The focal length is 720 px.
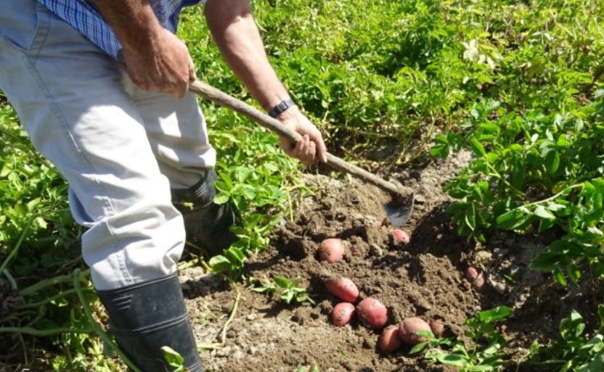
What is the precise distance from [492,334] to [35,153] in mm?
2121

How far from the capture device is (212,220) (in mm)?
3066

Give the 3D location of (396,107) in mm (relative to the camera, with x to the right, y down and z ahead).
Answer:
(471, -393, 3598)

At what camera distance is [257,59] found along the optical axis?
2.86 meters

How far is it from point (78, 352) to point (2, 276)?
1.43 feet

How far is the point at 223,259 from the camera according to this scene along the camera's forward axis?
114 inches

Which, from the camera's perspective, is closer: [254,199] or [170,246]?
[170,246]

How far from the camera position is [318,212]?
3309 millimetres

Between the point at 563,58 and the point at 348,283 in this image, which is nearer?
the point at 348,283

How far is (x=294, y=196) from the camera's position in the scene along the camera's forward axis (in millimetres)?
3418

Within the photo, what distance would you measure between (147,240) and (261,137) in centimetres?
125

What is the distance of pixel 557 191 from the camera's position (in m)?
2.72

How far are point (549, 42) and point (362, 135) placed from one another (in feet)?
4.10

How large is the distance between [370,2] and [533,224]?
2.76 metres

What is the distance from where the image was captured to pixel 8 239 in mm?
2939

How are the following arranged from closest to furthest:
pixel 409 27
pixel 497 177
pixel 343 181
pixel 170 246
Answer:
pixel 170 246 < pixel 497 177 < pixel 343 181 < pixel 409 27

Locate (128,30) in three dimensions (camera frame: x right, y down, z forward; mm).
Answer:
(-525, -471, 2176)

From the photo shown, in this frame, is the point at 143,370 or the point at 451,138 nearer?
the point at 143,370

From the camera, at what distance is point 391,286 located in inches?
109

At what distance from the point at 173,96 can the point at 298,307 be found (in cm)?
97

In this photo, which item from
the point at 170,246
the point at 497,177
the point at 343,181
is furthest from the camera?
the point at 343,181

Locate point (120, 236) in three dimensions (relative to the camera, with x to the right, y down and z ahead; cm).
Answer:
(-54, 15, 214)

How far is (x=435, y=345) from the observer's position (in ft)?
7.56
